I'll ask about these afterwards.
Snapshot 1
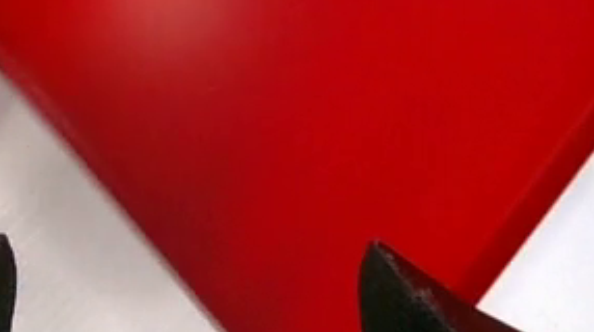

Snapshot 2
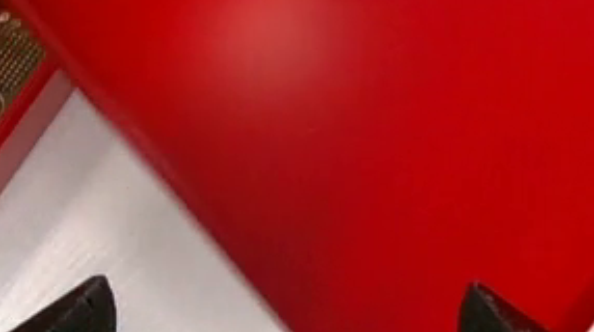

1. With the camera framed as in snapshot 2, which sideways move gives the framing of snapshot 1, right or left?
right
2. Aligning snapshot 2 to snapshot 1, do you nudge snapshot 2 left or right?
left
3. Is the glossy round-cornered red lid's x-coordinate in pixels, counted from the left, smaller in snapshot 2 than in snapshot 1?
no
